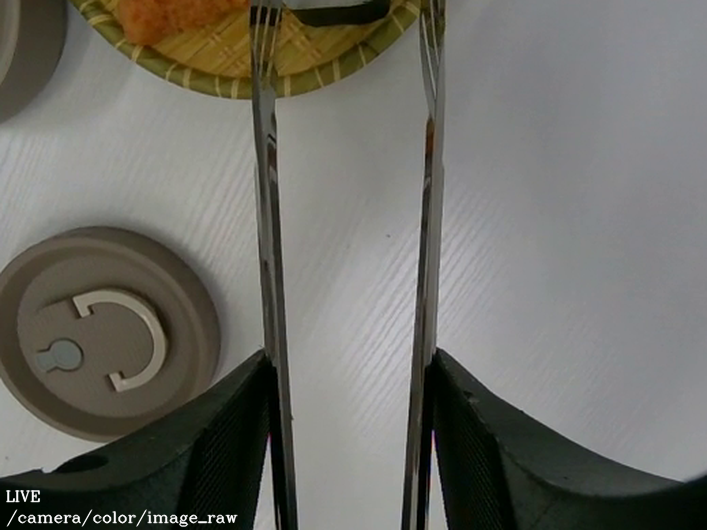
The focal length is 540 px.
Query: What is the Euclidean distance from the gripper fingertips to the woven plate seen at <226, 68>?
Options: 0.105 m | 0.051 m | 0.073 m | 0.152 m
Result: 0.152 m
